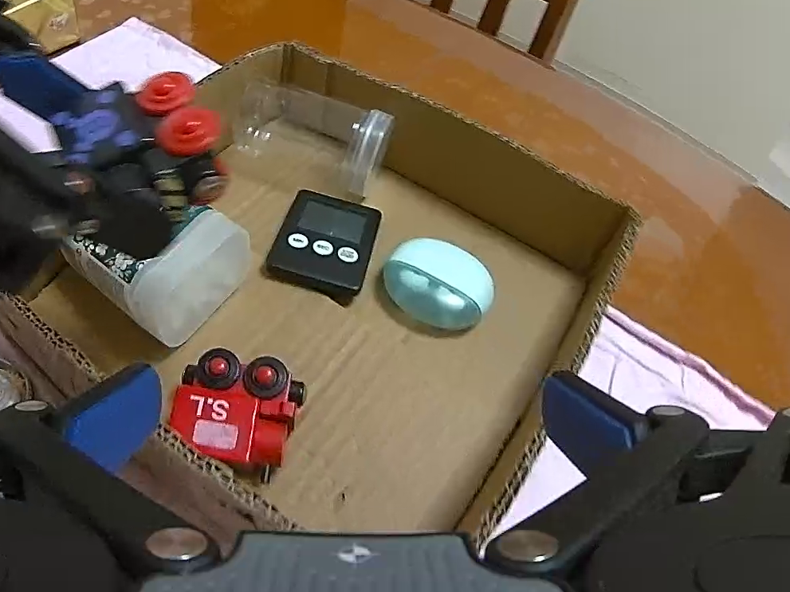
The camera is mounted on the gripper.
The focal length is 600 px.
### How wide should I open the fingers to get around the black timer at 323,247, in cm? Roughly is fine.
Somewhere near 5 cm.

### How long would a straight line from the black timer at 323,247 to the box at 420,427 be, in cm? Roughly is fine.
Around 11 cm, point to point.

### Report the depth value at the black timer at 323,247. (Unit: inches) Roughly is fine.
Looks like 13 in.

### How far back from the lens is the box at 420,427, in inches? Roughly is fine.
11 in or so.

